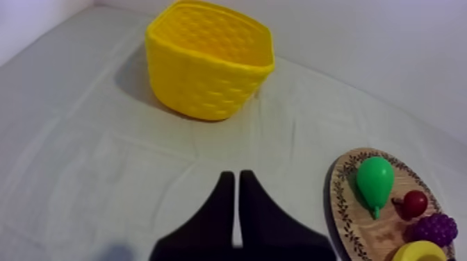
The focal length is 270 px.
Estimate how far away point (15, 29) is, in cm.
37.2
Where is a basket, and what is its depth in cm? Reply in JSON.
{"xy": [208, 62], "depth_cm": 33.7}
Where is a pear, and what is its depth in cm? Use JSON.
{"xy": [375, 182], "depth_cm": 37.8}
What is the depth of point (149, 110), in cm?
41.1
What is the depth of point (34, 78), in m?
0.377
